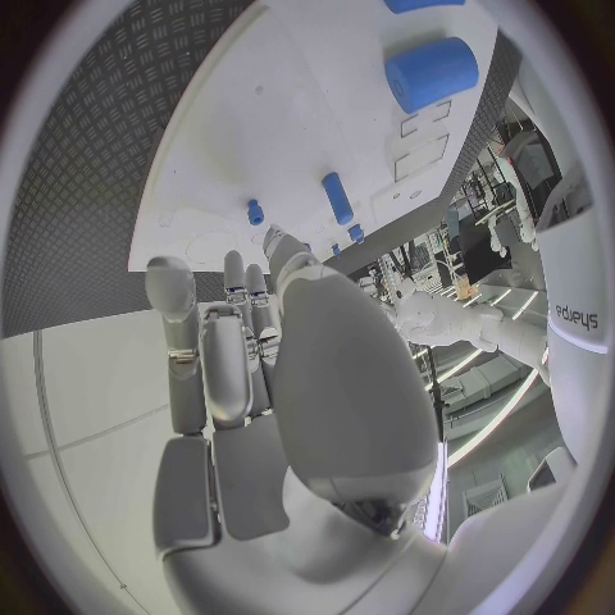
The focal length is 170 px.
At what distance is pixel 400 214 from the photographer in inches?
12.72

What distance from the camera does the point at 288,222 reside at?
0.21 m

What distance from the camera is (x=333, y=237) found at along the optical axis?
32.2 cm

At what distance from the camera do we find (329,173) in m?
0.15

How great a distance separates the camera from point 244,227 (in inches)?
7.24

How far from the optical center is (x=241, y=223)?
17.5 cm

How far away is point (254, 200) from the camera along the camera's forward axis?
15.1cm

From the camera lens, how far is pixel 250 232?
0.20 metres
